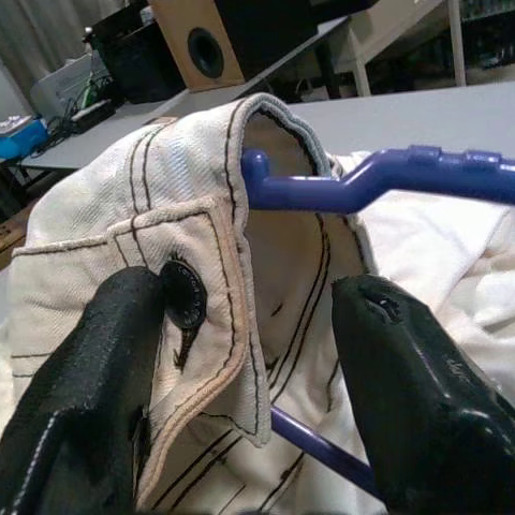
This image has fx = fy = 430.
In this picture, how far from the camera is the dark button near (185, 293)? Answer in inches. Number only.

3.8

